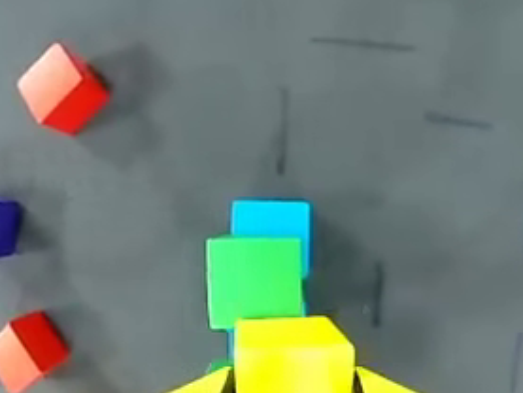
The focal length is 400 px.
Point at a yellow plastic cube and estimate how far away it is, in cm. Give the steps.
Location: (291, 359)
Opposite edges: (236, 382), (352, 382)
Size in the image = 352 − 236 = 116 px
Actual size ≈ 2.9 cm
Distance = focal length × actual size / size in the image = 400 × 2.9 / 116 = 10.0 cm
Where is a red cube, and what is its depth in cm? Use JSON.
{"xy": [61, 91], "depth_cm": 14.7}
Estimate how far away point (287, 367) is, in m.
0.093
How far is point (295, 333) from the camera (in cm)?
10.3
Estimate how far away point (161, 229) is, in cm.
18.0
